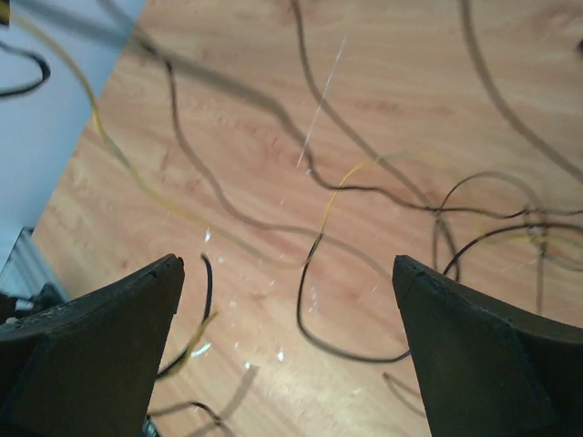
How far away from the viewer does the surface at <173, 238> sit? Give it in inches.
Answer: I'd estimate 19.3 inches.
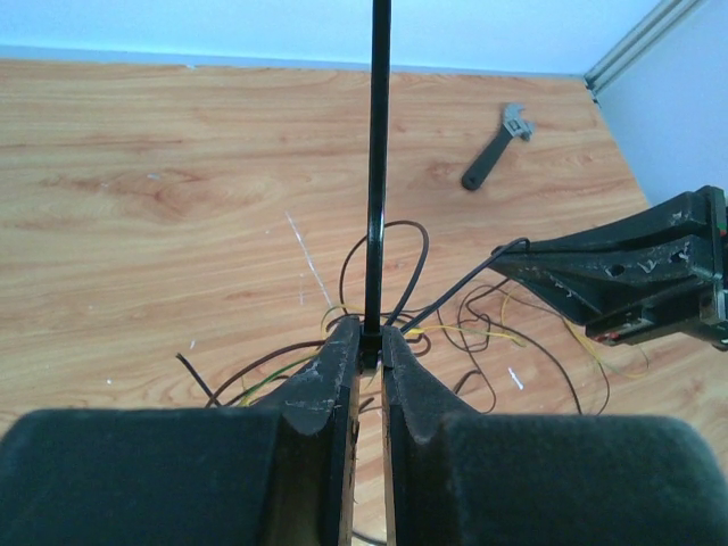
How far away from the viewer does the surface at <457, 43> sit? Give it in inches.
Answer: I'd estimate 23.7 inches.
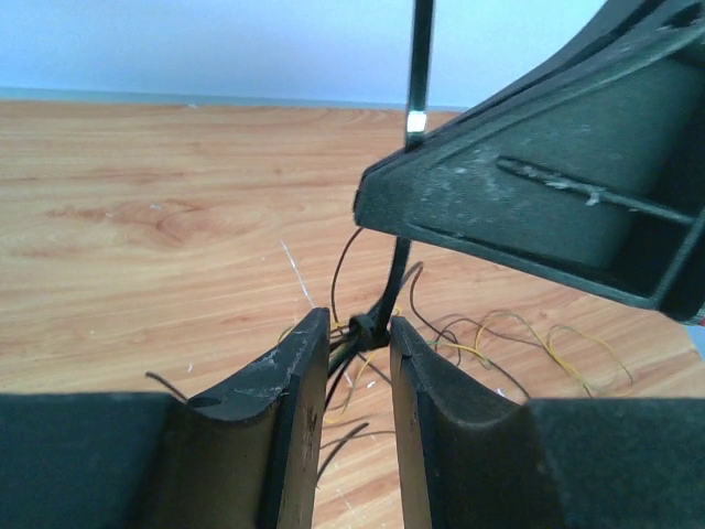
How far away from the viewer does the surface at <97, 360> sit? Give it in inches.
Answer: I'd estimate 13.3 inches.
